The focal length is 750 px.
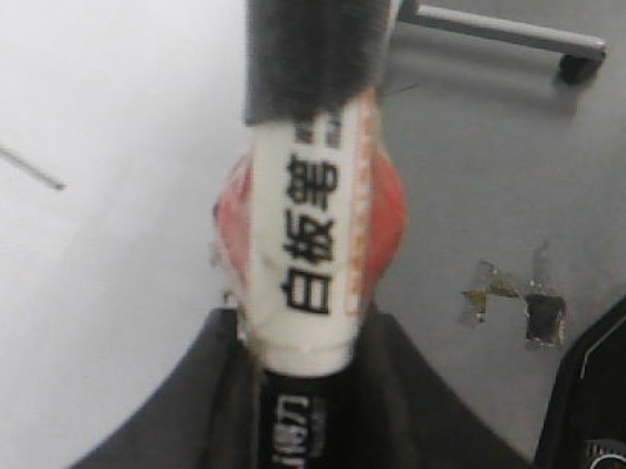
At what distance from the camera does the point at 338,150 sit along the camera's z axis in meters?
0.095

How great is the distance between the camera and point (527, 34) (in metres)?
1.277

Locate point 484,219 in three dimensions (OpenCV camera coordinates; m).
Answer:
(0.264, -0.024, 1.154)

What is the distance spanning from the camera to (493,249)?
44.45 inches

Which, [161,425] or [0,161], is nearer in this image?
[161,425]

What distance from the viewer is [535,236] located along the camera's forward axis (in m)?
1.135

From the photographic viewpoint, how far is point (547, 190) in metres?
1.165

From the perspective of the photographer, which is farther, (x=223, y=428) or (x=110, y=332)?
(x=110, y=332)

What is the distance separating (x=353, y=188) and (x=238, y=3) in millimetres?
301

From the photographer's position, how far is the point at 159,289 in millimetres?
360

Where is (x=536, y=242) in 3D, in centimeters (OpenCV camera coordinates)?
(33.5, 1.1, 113.0)

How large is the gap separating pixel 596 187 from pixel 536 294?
21.3cm

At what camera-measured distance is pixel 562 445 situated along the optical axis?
0.862 metres

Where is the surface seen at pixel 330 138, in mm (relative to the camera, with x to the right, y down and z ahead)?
(2, -12, 94)

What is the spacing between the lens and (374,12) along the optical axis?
0.091 meters

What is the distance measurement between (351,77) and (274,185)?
0.058 ft

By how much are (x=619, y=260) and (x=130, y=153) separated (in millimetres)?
933

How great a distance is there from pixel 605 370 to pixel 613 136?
463mm

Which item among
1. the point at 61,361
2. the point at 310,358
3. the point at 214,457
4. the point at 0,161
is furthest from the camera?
the point at 61,361

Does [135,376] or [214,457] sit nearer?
[214,457]

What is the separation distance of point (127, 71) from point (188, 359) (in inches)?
10.21

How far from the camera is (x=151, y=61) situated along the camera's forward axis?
34.6 cm

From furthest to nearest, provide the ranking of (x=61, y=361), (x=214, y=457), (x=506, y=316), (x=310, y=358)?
(x=506, y=316) → (x=61, y=361) → (x=310, y=358) → (x=214, y=457)
